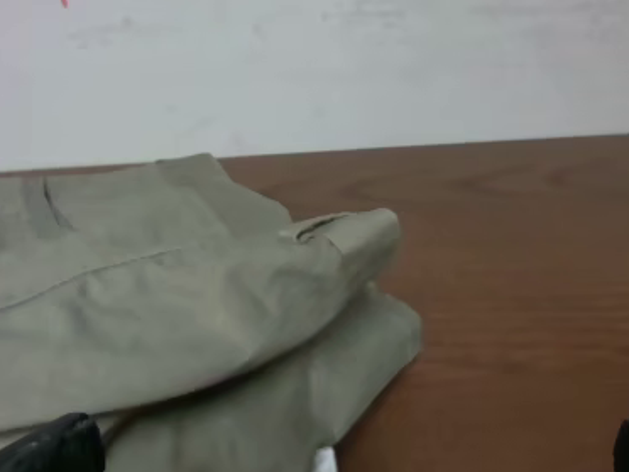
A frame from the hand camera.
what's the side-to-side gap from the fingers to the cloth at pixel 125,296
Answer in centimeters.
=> Estimate: 7.7 cm left.
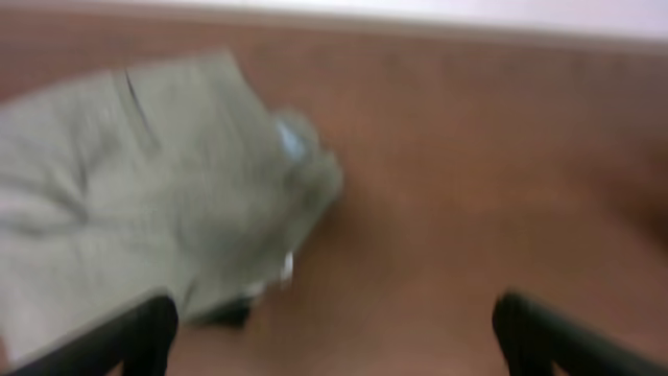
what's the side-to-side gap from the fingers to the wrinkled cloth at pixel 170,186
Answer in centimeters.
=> Estimate: 12.3 cm left.
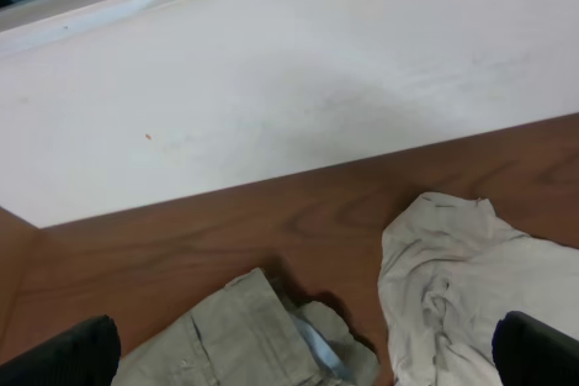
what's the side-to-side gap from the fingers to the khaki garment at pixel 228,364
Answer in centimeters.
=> Estimate: 9.1 cm left.
